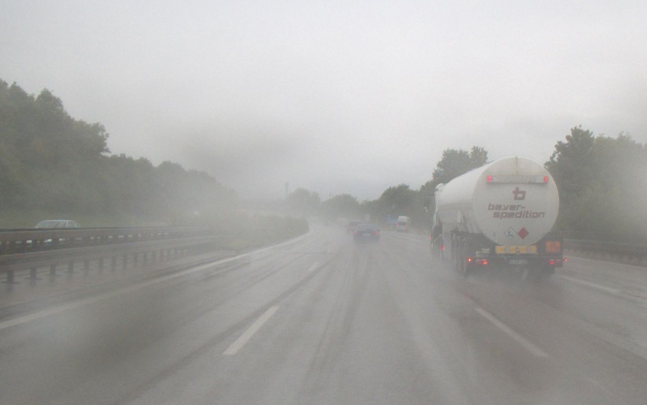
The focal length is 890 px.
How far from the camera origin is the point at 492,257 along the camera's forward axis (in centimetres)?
2295

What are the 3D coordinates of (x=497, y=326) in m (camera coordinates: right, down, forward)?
(4.57, 3.07, 22.89)

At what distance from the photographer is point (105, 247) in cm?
2622

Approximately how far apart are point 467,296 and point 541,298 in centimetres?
193

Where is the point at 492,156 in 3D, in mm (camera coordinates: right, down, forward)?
(4428, -1145, 22992)

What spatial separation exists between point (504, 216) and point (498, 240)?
0.64m

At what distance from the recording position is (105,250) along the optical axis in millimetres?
25919

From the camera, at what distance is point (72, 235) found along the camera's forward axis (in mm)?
28679

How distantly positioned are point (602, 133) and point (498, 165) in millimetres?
2803

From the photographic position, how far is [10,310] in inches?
633

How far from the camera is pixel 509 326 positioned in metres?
22.8

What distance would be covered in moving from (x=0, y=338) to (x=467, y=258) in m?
13.1

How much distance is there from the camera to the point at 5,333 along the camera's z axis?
1320 cm

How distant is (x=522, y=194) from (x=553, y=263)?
1.90 m

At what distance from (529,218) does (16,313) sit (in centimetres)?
1290

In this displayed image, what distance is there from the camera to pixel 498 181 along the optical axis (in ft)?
74.7

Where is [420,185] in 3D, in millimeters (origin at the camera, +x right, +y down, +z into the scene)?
(2561, -435, 23206)

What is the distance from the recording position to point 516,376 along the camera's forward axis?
22578 mm
